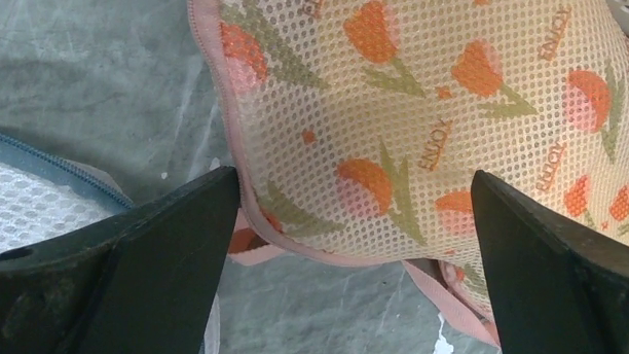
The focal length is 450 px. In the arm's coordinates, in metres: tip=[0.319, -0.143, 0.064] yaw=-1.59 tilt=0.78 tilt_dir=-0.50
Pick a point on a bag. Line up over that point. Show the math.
Bag: at (423, 57)
Where the gripper would land: (339, 165)
Offset right in the image ~ 0.029 m
Offset up in the image ~ 0.040 m
Image right, in the arm's axes = (cos(yaw), sin(yaw)) = (cos(-1.59), sin(-1.59)) = (-0.019, -1.000)
Image up, in the arm's axes = (-sin(yaw), cos(yaw)) = (1.000, -0.019)
Move = offset right * image right + offset up * image up = 0.029 * (-0.019, -1.000) + 0.040 * (1.000, -0.019) = (0.039, -0.030) m
Target = tip + move = (0.319, -0.143) + (0.039, -0.030) = (0.358, -0.173) m
Distance to move = sqrt(0.039**2 + (-0.030)**2) = 0.049 m
Lined up before moving (within 0.02 m)? 0.049 >= 0.02, so no
